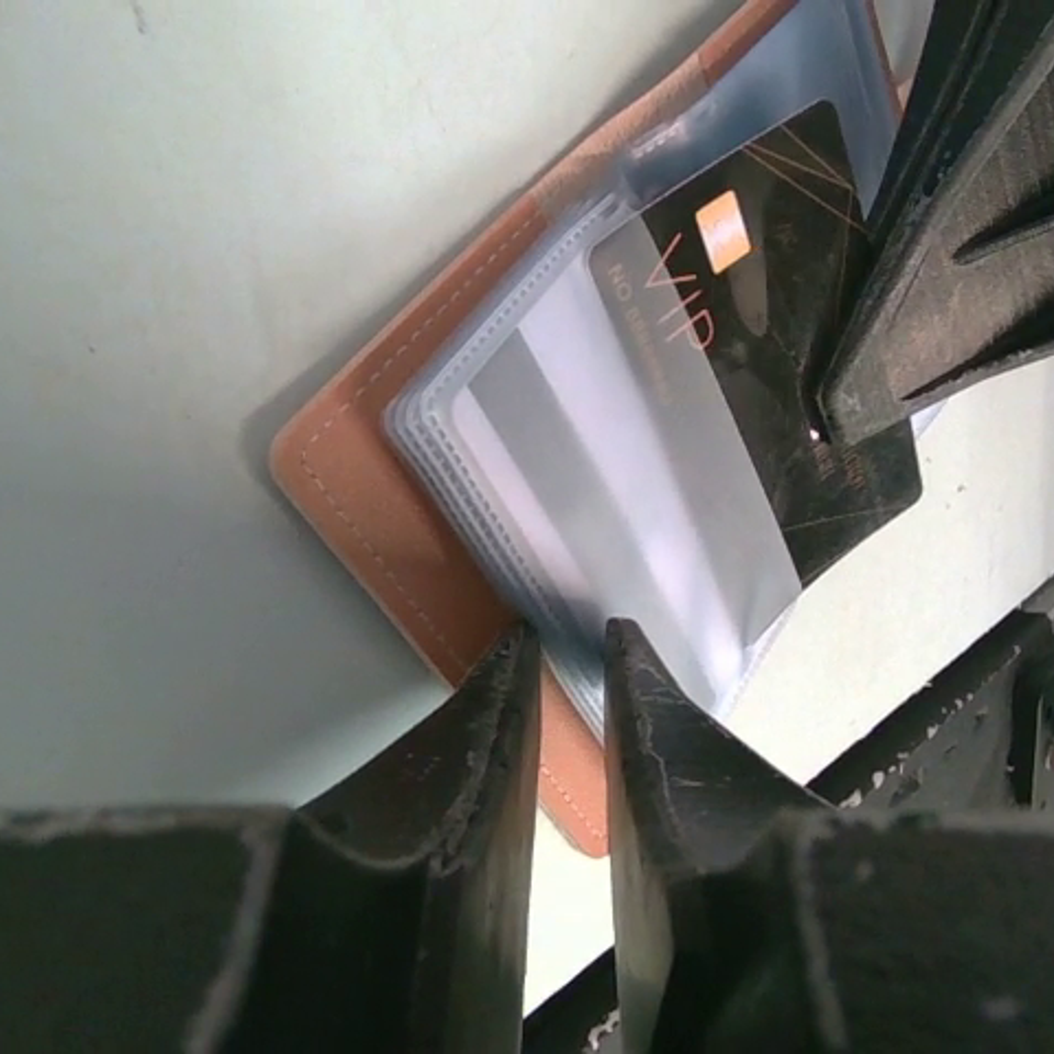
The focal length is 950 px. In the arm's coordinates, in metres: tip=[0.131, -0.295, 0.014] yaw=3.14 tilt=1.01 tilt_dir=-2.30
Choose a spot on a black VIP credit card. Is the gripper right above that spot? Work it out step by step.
Black VIP credit card: at (749, 262)
Where the gripper would land: (522, 629)
Error right in the picture ≈ 0.038 m
Error up in the picture ≈ 0.059 m
Picture right, in the arm's axes = (cos(yaw), sin(yaw)) = (cos(3.14), sin(3.14)) = (-1.000, 0.002)
Picture up, in the arm's axes = (-sin(yaw), cos(yaw)) = (-0.002, -1.000)
Move = error right × picture right + error up × picture up = 0.038 × (-1.000, 0.002) + 0.059 × (-0.002, -1.000) = (-0.038, -0.059) m
New position = tip + move = (0.131, -0.295) + (-0.038, -0.059) = (0.093, -0.354) m
Distance to move = √((-0.038)² + (-0.059)²) = 0.070 m
Lined up (within 0.02 m)? 0.070 ≥ 0.02, so no
